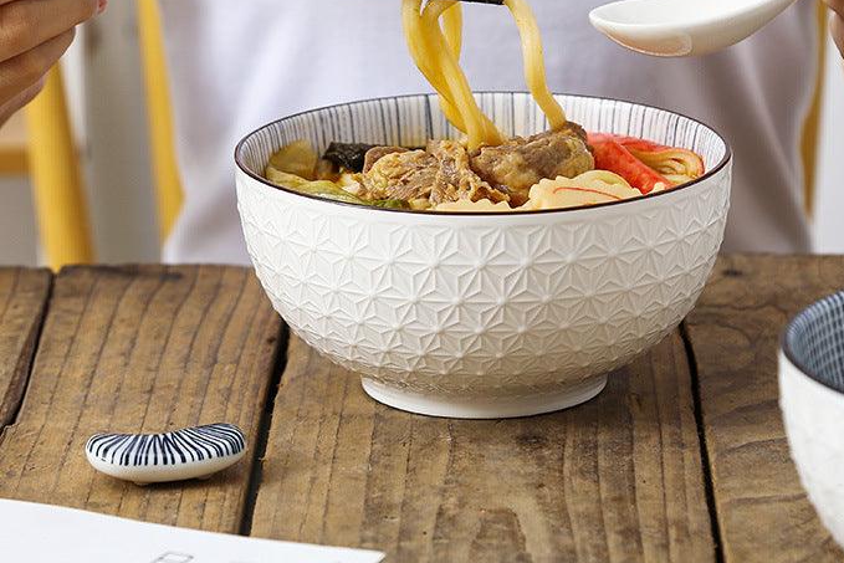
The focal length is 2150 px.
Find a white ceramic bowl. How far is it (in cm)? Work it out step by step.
Position in the image: (481, 267)
Endpoints: (254, 260), (712, 264)
Size in the image = sqrt((712 - 254)**2 + (264 - 260)**2) = 458 px
True size ~ 16.3 cm
Distance from the camera = focal length * true size / size in the image = 2150 * 16.3 / 458 = 76.5 cm
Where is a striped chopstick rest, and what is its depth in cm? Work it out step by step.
Position in the image: (167, 453)
Endpoints: (86, 457), (244, 446)
Size in the image = sqrt((244 - 86)**2 + (457 - 446)**2) = 158 px
True size ~ 5.5 cm
Distance from the camera = focal length * true size / size in the image = 2150 * 5.5 / 158 = 74.8 cm
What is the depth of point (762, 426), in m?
0.794
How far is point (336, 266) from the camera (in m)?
0.757
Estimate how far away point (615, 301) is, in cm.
75.9
